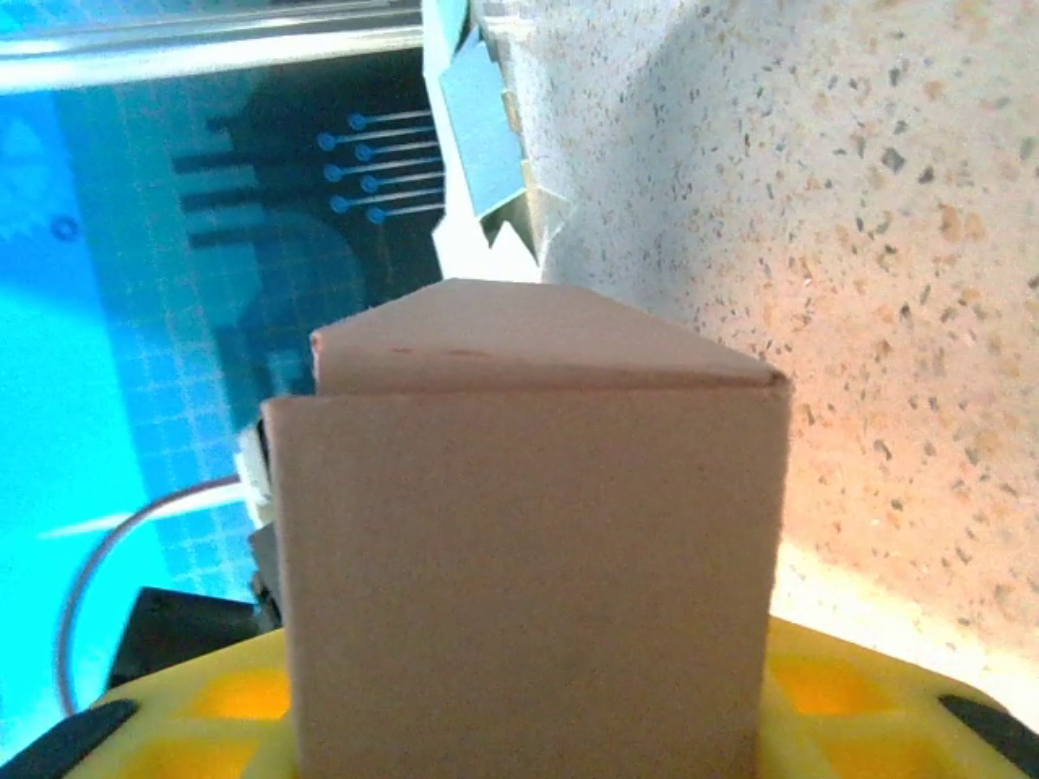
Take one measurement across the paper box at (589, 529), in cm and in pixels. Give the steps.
Physical size ≈ 4.2 cm
Edge pixels: (278, 529), (778, 529)
Apparent size = 778 - 278 = 500 px
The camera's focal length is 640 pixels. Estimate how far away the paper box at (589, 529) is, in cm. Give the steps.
Distance = focal length · physical size / apparent size = 640 · 4.2 / 500 = 5.4 cm
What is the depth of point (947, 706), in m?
0.060
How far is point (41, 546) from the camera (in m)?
0.697
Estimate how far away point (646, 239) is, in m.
0.209
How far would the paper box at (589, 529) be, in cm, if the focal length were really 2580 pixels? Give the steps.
Distance = focal length · physical size / apparent size = 2580 · 4.2 / 500 = 21.7 cm
